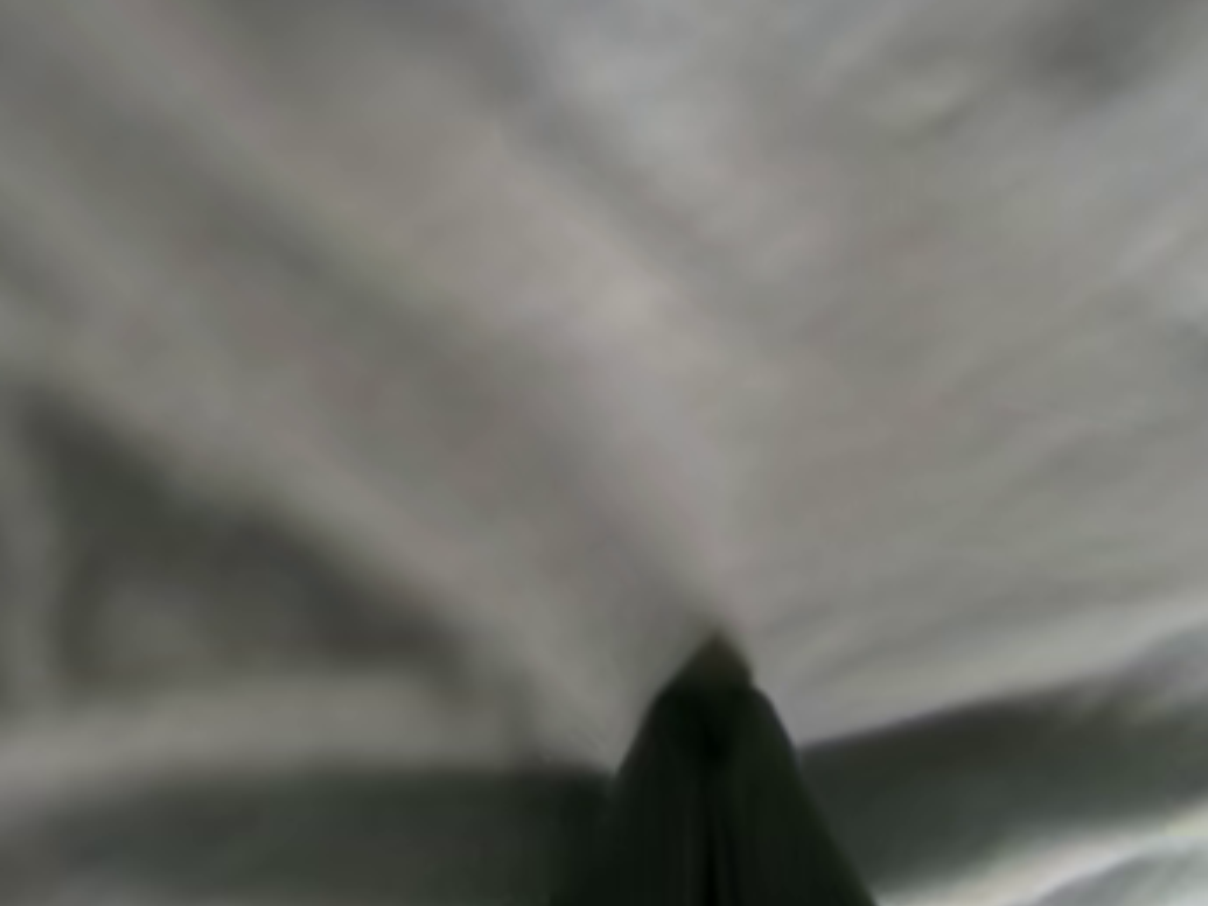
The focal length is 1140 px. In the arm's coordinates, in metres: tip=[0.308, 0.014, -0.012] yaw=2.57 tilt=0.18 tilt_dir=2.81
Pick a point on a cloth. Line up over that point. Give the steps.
Cloth: at (646, 173)
Where the gripper would land: (706, 741)
Gap right in the picture: about -0.004 m
Gap up in the picture: about 0.051 m
Picture right, in the arm's axes = (cos(yaw), sin(yaw)) = (cos(2.57), sin(2.57)) = (-0.841, 0.541)
Picture up, in the arm's axes = (-sin(yaw), cos(yaw)) = (-0.541, -0.841)
Move = gap right * picture right + gap up * picture up = -0.004 * (-0.841, 0.541) + 0.051 * (-0.541, -0.841) = (-0.024, -0.045) m
Goal = tip + move = (0.308, 0.014) + (-0.024, -0.045) = (0.284, -0.031) m
Distance to move = sqrt((-0.024)^2 + (-0.045)^2) = 0.051 m
Lined up to begin with (within 0.02 m)? 0.051 >= 0.02, so no
